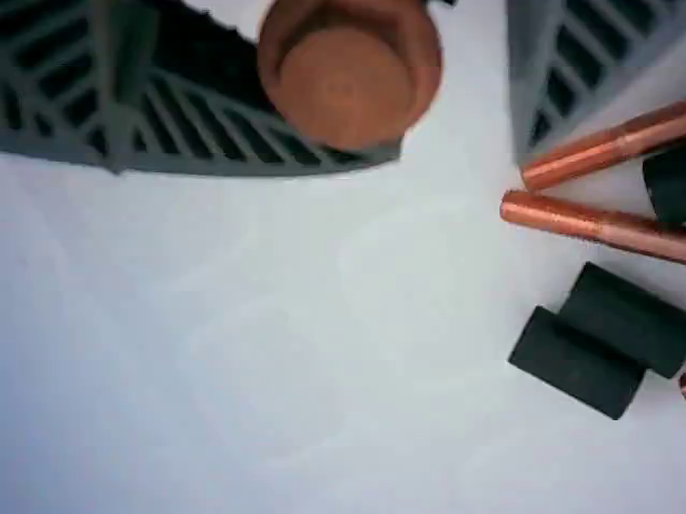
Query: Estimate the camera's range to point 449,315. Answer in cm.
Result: 30.2
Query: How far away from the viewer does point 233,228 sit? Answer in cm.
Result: 27.2
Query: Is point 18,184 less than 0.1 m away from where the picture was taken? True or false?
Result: false
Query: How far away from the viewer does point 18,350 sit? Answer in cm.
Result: 22.3
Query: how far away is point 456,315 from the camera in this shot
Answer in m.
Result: 0.304
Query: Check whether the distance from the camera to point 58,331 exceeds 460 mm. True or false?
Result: false
